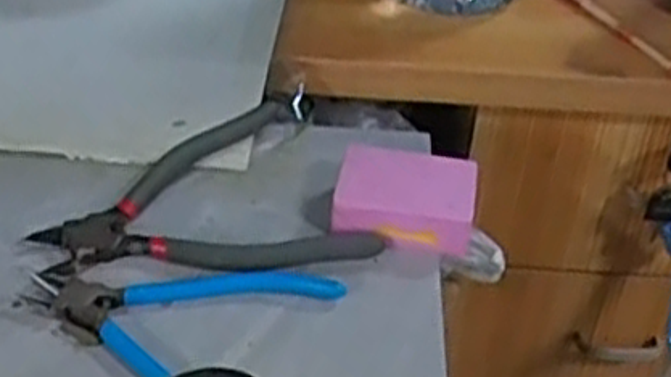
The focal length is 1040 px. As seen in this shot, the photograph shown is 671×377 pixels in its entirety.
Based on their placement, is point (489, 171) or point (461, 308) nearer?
point (489, 171)

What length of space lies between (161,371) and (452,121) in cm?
34.7

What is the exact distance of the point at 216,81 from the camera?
677 mm

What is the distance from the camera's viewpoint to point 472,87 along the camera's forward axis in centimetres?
72.2

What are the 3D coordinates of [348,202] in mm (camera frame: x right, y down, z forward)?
(7, 7, 554)

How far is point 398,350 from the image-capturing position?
49.8 centimetres

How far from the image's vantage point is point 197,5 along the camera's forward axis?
29.86 inches

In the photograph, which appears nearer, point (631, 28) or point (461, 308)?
point (631, 28)

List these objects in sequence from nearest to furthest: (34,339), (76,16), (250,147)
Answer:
1. (34,339)
2. (250,147)
3. (76,16)

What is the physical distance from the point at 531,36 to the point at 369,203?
0.292 meters

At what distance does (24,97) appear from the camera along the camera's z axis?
0.651 m

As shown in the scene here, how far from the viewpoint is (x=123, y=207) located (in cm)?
55.9

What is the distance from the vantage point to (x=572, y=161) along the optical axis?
76.3 cm

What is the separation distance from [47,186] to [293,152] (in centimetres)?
14.7

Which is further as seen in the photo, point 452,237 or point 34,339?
point 452,237

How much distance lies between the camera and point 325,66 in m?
0.712

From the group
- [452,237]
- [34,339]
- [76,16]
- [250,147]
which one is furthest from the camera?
[76,16]

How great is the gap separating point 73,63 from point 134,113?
2.57 inches

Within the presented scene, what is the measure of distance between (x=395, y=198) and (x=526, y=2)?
0.325 m

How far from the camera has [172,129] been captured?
0.637 m

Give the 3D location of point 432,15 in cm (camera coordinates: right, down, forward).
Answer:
(7.1, -12.7, 77.3)

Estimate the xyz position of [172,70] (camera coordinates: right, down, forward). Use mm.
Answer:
(-108, -78, 689)

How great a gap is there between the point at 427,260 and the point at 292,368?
0.340 feet
